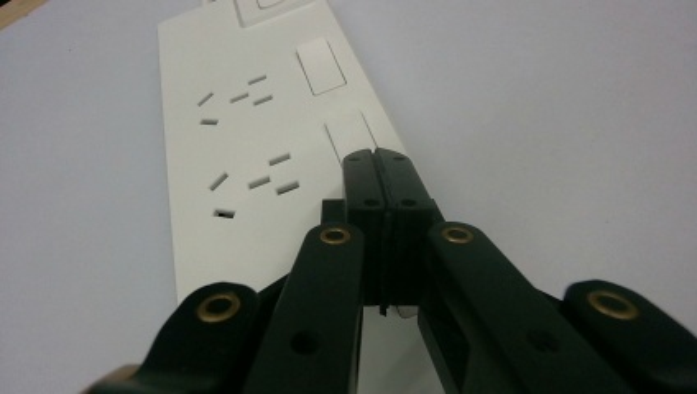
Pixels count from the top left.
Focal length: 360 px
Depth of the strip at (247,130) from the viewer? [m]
Looks like 0.14 metres.
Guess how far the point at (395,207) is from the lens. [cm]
8 centimetres or so.
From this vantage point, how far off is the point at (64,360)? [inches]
Depth: 5 inches.
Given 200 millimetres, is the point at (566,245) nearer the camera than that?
Yes
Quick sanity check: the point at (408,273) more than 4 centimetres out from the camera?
Yes
